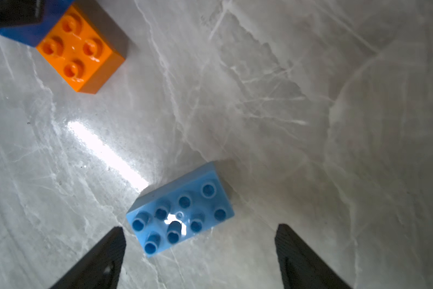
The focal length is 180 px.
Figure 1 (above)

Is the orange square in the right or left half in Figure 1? left
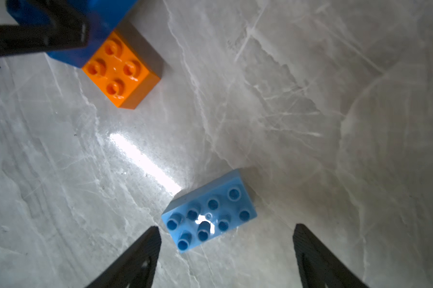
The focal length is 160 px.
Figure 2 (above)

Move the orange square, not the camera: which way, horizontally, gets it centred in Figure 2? right
